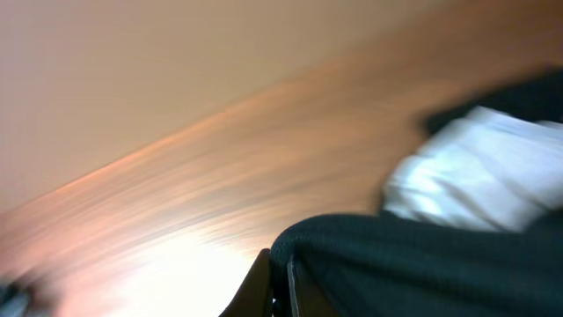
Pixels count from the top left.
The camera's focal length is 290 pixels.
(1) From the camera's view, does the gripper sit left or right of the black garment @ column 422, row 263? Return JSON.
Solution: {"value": "left"}
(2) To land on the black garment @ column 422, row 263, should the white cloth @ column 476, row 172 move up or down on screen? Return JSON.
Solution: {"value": "down"}
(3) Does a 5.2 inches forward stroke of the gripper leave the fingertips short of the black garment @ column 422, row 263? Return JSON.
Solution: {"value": true}
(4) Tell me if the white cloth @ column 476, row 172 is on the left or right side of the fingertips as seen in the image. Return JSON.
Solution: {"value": "right"}
